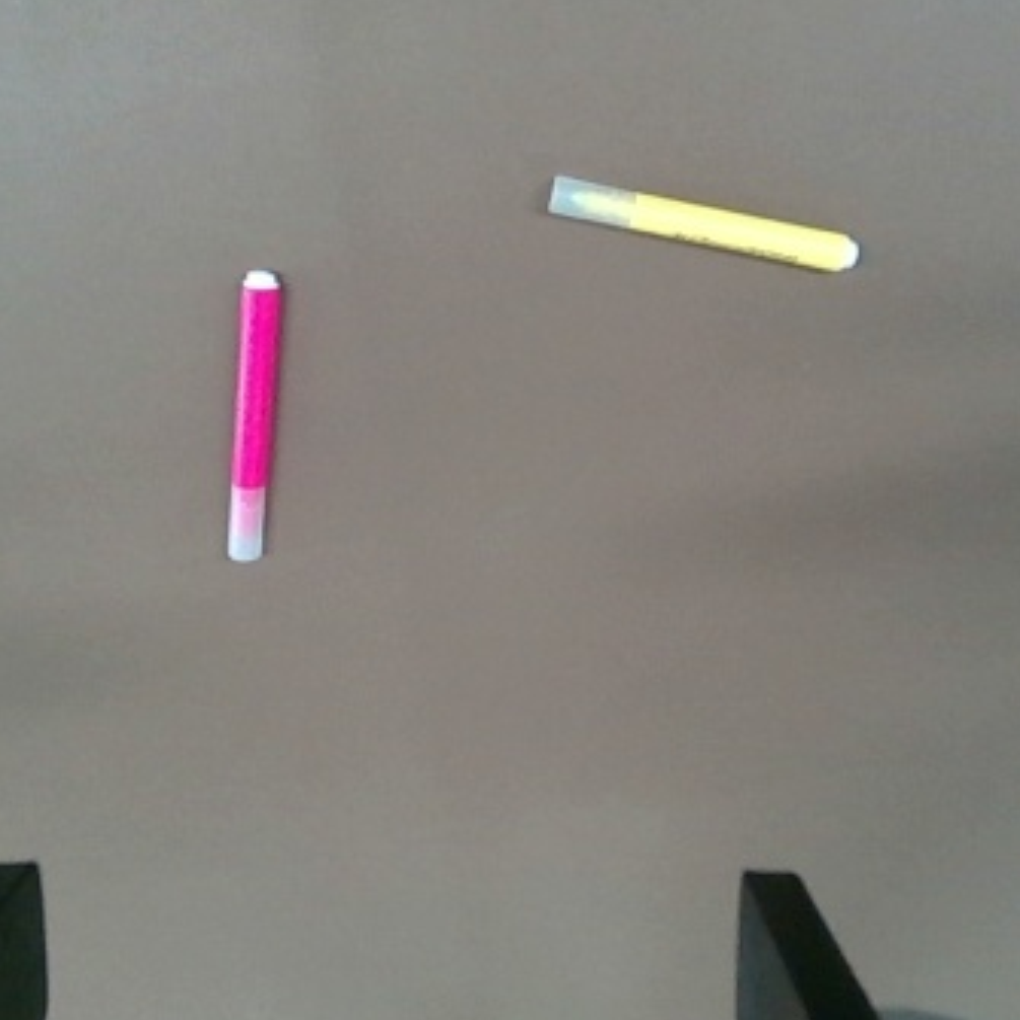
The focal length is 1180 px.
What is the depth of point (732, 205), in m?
0.50
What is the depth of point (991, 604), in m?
0.55
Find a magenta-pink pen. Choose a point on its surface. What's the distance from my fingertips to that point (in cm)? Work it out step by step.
Where the fingertips would meet: at (404, 896), depth ≈ 16.4 cm
Magenta-pink pen: at (254, 403), depth ≈ 52.8 cm
Ahead = object depth - fingertip depth = 52.8 - 16.4 = 36.4 cm
Right of the fingertips ≈ -9.1 cm
Down from the fingertips ≈ -8.8 cm
Straight-line distance = sqrt(ahead^2 + right^2 + down^2) = sqrt(36.4^2 + (-9.1)^2 + (-8.8)^2) = 38.5 cm
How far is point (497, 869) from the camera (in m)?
0.60
